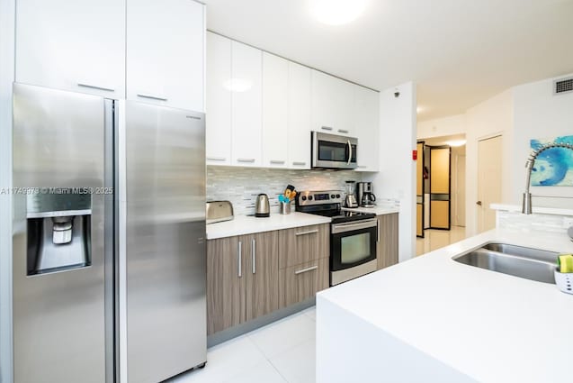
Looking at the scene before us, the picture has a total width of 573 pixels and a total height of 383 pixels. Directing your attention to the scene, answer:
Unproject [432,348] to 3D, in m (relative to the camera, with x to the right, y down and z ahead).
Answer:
(0.34, 0.36, 0.58)

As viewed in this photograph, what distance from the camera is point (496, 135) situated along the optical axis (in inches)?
150

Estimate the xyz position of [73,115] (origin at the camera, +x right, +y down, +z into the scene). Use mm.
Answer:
(-1023, -363, 1198)

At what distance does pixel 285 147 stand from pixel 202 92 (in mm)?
1012

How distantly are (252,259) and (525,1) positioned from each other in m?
2.66

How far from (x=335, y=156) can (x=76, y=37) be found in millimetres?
2320

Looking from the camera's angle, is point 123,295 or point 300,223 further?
point 300,223

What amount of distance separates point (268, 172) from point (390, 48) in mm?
1682

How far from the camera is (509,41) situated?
87.3 inches

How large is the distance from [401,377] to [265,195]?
2036 millimetres

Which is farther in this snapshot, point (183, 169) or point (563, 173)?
point (563, 173)

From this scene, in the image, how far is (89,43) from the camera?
1.36 meters

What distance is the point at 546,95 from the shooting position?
3.11 m

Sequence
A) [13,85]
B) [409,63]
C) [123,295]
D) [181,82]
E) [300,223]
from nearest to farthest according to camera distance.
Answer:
[13,85] < [123,295] < [181,82] < [300,223] < [409,63]

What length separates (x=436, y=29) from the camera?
202 cm

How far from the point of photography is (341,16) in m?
1.82

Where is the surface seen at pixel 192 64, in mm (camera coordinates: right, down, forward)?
(-626, -850, 1670)

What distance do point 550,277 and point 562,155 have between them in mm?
2810

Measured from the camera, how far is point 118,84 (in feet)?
4.72

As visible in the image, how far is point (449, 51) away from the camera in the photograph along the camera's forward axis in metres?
2.38

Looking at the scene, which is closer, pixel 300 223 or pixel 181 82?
pixel 181 82

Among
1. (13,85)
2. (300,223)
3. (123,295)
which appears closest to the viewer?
(13,85)

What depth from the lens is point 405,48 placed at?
2320 mm
